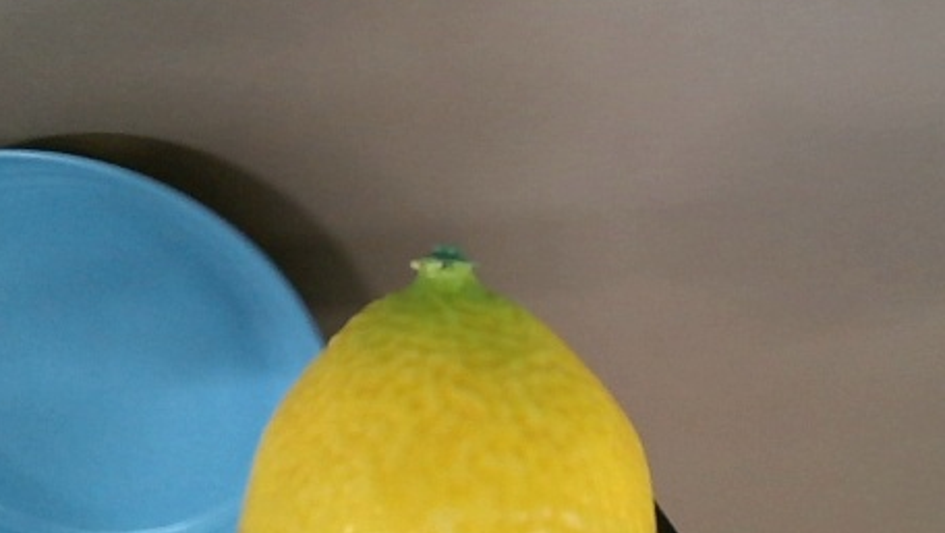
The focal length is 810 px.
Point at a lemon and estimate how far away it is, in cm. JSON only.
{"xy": [446, 531], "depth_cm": 9.4}
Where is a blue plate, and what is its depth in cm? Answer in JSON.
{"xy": [77, 347], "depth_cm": 29.5}
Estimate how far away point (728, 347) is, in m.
0.320
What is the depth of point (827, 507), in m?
0.352
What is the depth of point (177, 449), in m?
0.309
